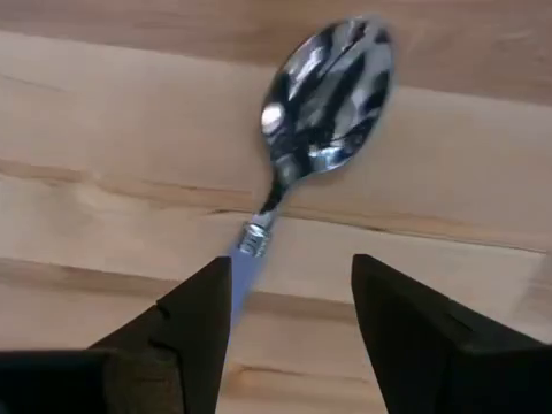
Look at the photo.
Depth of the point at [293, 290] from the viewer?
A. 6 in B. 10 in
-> A.
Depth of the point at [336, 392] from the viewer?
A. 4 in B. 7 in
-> B.
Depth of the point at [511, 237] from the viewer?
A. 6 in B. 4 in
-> A.
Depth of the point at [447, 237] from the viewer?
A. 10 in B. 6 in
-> B.
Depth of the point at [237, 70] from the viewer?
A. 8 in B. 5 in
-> B.
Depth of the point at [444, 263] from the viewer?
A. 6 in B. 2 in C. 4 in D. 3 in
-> A.
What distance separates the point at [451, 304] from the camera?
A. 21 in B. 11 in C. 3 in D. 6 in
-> C.
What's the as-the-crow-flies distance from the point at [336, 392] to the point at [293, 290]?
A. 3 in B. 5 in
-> A.
